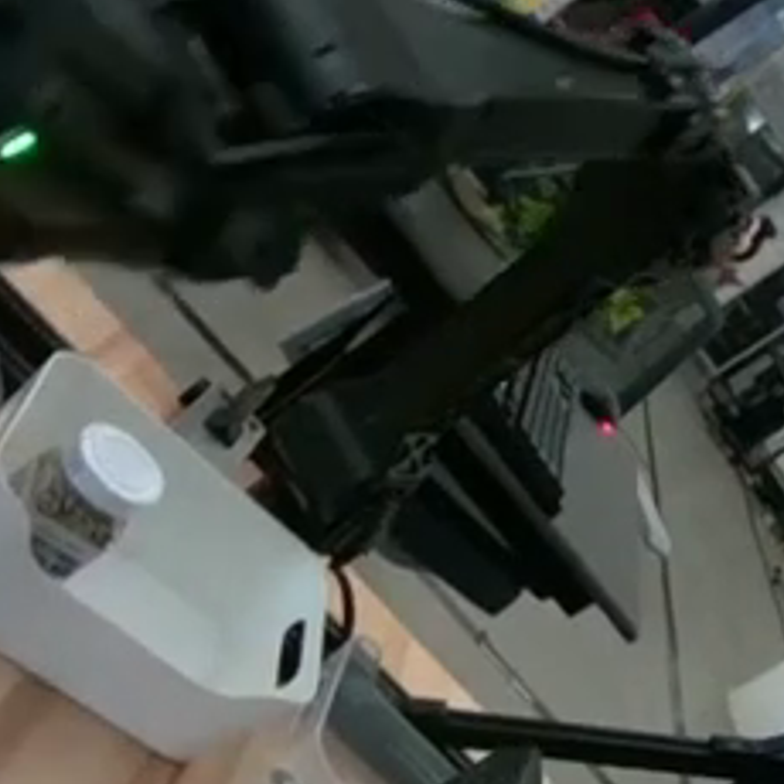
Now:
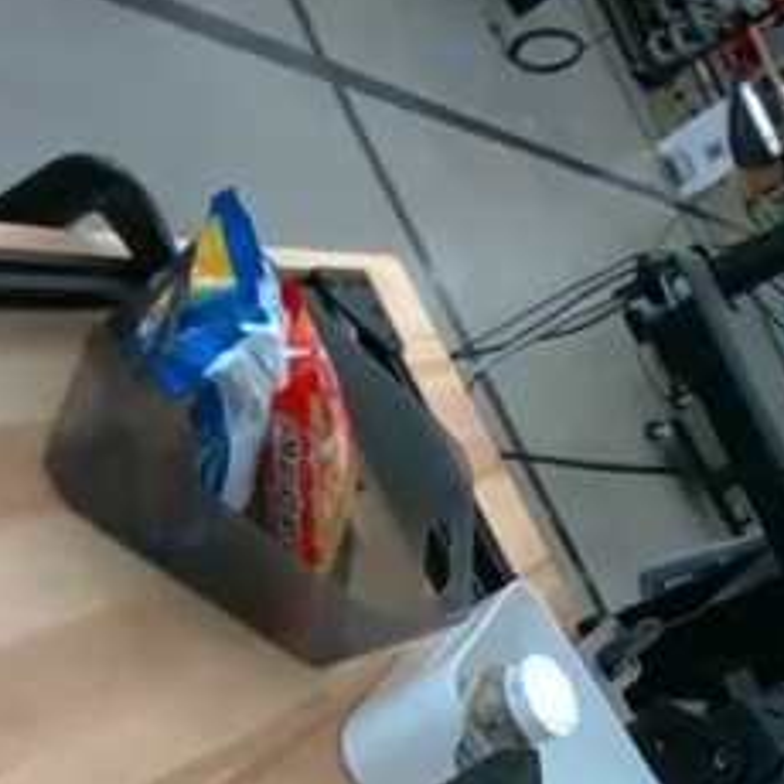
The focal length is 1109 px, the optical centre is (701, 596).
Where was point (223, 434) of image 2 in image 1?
out of view
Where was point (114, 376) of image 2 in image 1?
out of view
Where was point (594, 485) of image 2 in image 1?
hidden
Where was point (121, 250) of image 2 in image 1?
out of view
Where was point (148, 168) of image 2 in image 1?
out of view
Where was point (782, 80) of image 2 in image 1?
out of view
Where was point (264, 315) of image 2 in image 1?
out of view
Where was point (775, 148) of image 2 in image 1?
out of view
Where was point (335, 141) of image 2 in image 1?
out of view
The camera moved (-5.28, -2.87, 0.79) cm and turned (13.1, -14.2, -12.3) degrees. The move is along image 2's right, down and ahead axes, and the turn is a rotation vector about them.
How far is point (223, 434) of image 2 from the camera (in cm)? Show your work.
In image 1: out of view, so can't triangulate
Estimated depth ≈ 46.3 cm
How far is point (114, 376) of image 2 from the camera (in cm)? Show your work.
In image 1: out of view, so can't triangulate
Estimated depth ≈ 48.8 cm
